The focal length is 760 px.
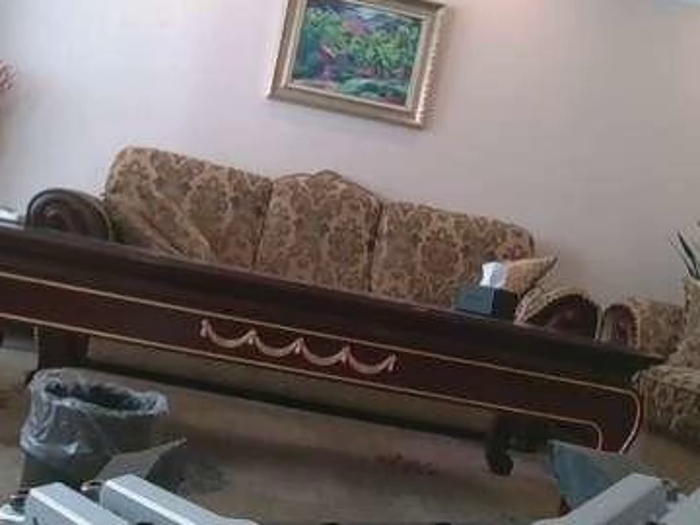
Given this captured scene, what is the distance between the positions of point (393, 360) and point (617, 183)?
2650mm

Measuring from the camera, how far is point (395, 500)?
1966mm

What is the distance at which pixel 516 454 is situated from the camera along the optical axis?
2905 mm

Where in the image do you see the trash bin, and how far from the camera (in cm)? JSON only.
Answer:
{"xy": [86, 422], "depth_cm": 120.9}

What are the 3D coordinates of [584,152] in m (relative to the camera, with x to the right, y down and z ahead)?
(1.215, -0.570, 3.992)

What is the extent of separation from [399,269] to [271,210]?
662 millimetres

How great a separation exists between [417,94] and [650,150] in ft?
4.144

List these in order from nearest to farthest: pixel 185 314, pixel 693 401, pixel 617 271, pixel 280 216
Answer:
pixel 185 314
pixel 693 401
pixel 280 216
pixel 617 271

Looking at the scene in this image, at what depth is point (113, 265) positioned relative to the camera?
169.8 centimetres

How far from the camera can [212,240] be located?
3.502m

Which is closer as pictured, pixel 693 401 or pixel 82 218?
pixel 693 401

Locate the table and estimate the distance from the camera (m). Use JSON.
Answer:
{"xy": [286, 323], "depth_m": 1.753}

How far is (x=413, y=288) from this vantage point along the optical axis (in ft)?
11.363

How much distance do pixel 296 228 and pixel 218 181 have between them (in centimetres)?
42.5

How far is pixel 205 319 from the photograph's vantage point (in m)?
1.737

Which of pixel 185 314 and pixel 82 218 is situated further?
pixel 82 218

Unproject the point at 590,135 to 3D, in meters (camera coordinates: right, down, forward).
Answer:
(1.246, -0.661, 3.996)

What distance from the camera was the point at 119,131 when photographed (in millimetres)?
3814

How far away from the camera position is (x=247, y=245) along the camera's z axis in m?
3.537
